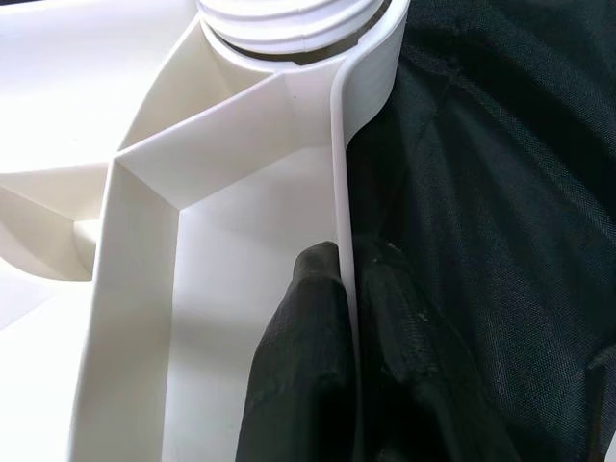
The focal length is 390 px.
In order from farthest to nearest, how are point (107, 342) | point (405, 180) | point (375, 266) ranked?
point (405, 180), point (107, 342), point (375, 266)

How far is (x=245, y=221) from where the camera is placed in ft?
0.455

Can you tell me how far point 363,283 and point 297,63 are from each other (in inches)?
2.86

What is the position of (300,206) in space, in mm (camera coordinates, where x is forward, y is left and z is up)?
(131, 3, 8)

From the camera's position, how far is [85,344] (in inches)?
3.62

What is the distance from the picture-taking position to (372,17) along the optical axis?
4.10 inches

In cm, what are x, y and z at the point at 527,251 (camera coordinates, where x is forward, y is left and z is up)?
(11.2, -6.3, -0.7)

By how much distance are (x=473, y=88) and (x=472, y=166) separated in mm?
29

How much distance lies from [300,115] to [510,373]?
94 mm

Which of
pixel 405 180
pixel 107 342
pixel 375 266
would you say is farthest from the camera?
pixel 405 180

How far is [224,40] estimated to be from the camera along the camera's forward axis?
0.375 ft

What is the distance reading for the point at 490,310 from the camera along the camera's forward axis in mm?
108

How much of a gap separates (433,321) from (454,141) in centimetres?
8.5

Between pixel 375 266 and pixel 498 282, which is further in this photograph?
pixel 498 282

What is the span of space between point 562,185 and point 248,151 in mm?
99

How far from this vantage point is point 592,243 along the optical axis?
0.359ft

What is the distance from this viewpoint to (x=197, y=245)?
5.54 inches

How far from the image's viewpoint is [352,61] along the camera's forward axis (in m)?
0.106

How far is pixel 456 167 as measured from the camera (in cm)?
12.5

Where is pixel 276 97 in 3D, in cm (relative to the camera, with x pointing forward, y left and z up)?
(11.7, 1.0, 3.9)

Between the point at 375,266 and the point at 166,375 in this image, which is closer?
the point at 375,266

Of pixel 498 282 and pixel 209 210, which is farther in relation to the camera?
pixel 209 210

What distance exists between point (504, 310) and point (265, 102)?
91 mm
